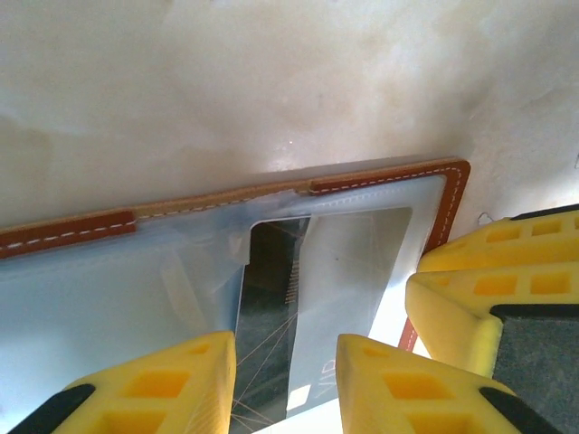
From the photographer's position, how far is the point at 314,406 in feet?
0.497

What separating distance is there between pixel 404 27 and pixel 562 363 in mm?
82

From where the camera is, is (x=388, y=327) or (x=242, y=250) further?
(x=388, y=327)

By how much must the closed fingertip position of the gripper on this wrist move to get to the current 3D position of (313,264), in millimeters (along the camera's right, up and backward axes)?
(8, 21, -10)

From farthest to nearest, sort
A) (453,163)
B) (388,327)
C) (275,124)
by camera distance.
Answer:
(388,327), (453,163), (275,124)

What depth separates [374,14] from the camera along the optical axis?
0.079 m

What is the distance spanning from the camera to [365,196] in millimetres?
100

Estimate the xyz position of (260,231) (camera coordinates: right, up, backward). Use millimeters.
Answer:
(-6, -3, -91)

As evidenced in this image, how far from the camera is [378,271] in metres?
0.120

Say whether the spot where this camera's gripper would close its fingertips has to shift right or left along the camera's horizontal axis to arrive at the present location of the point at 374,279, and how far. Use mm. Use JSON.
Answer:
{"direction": "right", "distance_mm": 30}

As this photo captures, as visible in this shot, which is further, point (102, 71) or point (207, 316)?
point (207, 316)

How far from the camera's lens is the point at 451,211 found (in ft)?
0.391

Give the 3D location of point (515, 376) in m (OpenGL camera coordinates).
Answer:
(0.053, -0.036, -0.081)

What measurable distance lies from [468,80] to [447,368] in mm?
78

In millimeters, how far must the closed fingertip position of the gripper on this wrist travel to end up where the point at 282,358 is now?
31

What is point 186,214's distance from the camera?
0.083m

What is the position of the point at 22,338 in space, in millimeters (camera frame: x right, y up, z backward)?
(-60, -27, -80)

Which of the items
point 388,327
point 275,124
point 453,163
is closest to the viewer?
point 275,124

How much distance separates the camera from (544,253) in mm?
103

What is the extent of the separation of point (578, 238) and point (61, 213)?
130 mm

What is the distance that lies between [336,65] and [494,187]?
85 millimetres

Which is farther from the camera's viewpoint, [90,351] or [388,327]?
[388,327]

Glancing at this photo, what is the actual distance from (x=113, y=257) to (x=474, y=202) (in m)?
0.121

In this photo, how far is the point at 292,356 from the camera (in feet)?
0.406

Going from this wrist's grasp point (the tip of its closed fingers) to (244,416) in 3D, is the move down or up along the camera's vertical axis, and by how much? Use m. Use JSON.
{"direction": "down", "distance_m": 0.038}

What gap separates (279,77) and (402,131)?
0.041m

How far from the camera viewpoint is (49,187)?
0.070 meters
